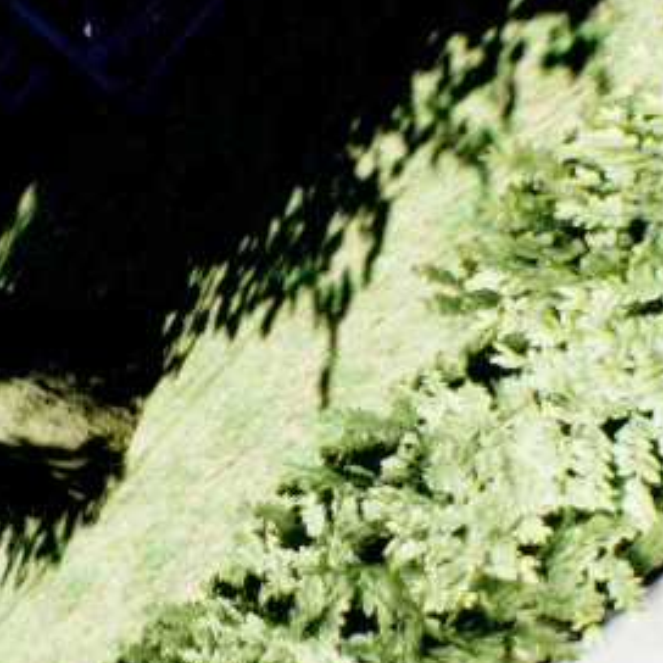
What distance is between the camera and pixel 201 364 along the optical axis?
27.2 ft

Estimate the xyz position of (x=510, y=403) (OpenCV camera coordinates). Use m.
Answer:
(0.86, 0.39, 4.15)

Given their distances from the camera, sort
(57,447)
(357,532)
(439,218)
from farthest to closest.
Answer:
(57,447)
(439,218)
(357,532)

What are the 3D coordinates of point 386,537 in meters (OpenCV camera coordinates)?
(0.29, 1.18, 4.41)

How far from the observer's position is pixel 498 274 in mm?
4377

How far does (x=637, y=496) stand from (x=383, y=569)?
4.07ft

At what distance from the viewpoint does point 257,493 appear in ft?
21.2

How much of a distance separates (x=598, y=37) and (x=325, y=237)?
270 centimetres

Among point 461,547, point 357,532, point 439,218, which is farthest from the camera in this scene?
point 439,218

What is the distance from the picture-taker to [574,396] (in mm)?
3992

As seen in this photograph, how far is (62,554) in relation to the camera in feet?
26.6

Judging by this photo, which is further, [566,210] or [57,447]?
[57,447]

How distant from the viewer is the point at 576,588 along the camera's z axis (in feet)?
13.1

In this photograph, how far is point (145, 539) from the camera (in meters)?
7.20

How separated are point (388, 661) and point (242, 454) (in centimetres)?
308

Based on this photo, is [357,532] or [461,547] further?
[357,532]

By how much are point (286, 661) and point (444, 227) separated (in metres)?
3.83

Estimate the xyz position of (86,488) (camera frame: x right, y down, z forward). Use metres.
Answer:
(-2.78, 1.78, 8.34)

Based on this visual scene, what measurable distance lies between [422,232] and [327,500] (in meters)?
2.93

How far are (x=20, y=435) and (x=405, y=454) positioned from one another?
503 centimetres

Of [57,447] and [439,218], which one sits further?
[57,447]

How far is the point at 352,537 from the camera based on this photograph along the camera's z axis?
4362 mm

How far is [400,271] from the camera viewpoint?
6840 millimetres
